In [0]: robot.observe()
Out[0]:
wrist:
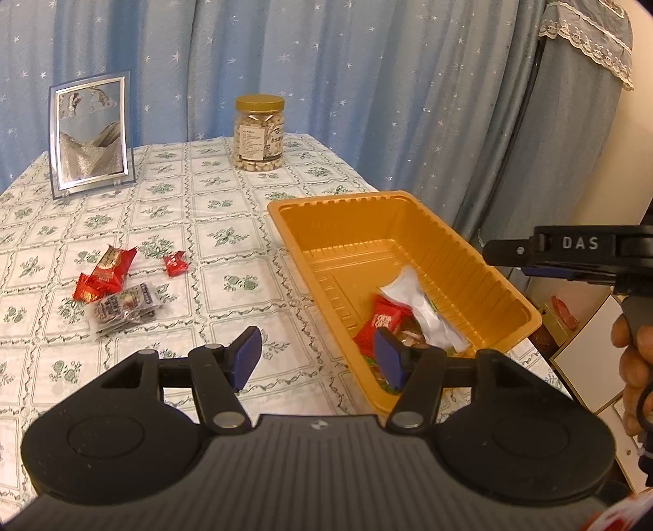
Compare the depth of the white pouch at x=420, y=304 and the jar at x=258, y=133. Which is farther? The jar
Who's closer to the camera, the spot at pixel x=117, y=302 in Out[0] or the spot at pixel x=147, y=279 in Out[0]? The spot at pixel x=117, y=302 in Out[0]
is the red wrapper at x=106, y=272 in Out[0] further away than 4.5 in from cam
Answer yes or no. Yes
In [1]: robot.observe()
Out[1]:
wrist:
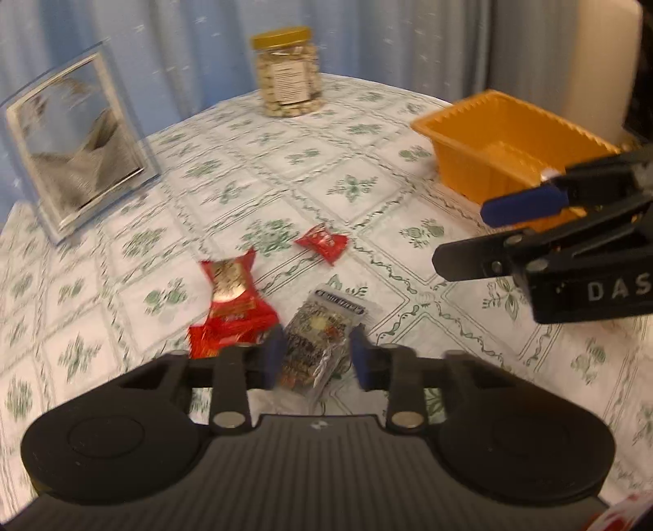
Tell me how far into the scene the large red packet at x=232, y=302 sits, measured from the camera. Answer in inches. 7.4 in
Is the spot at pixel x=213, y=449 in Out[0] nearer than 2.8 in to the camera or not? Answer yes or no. Yes
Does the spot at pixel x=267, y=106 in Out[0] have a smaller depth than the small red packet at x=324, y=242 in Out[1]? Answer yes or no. No
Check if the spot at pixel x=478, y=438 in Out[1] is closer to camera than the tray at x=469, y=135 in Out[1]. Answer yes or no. Yes
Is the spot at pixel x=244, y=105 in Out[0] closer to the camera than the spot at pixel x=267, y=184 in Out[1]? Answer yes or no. No
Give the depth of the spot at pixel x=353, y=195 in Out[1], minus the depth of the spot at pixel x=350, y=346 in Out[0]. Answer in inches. 2.8 in
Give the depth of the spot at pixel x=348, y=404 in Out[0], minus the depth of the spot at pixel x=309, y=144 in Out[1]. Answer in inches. -4.9 in
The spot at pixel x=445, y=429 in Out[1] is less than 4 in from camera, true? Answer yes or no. Yes
